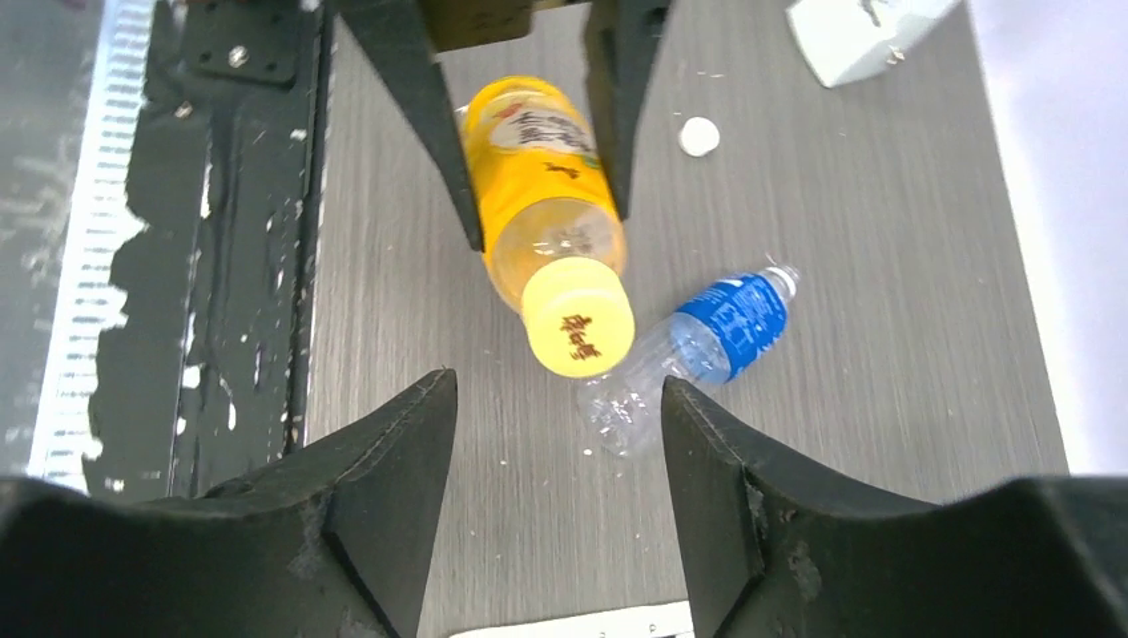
### Locate the orange juice bottle in 3D relative to the camera. Output x, y, z in centimetres, where the axes are x right, y down, z forward.
(-1.1, -3.6, 18.7)

